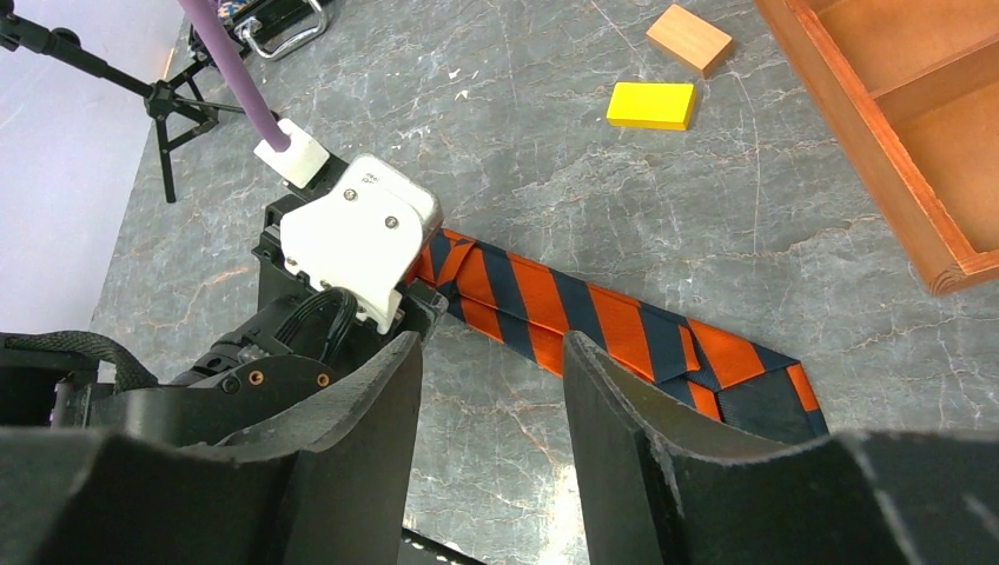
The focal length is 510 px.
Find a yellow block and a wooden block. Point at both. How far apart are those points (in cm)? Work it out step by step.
Yellow block: at (654, 106), depth ≈ 31.4 cm
Wooden block: at (681, 34), depth ≈ 31.5 cm
Difference in the image plane ≈ 4.8 cm
Depth difference = 31.5 − 31.4 = 0.1 cm
Total distance = √(difference in the image plane² + depth difference²) = √(4.8² + 0.1²) = 4.8 cm
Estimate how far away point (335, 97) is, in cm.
49.1
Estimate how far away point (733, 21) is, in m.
0.313
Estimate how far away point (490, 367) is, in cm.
34.4
